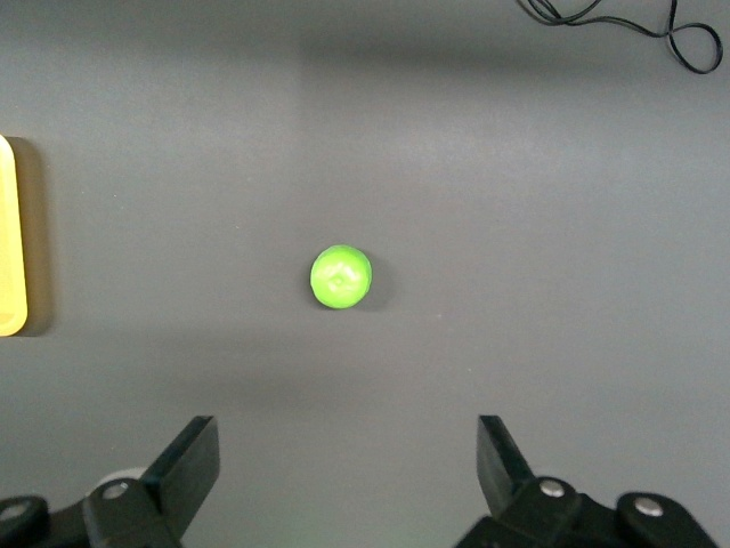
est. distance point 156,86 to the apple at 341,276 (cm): 34
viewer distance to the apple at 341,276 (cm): 52
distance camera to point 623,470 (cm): 63
